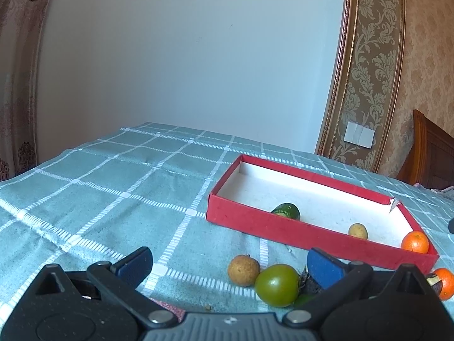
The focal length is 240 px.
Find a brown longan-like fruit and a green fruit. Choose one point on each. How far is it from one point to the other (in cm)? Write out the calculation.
Brown longan-like fruit: at (243, 270), depth ≈ 17.6 cm
Green fruit: at (287, 210), depth ≈ 24.9 cm
Gap across the image ≈ 6.5 cm
Depth gap = 24.9 - 17.6 = 7.3 cm
Straight-line distance = sqrt(gap across the image^2 + depth gap^2) = sqrt(6.5^2 + 7.3^2) = 9.8 cm
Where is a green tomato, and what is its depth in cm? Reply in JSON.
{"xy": [277, 285], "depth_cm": 15.7}
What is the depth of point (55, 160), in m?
0.333
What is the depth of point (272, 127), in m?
0.912
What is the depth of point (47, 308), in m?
0.049
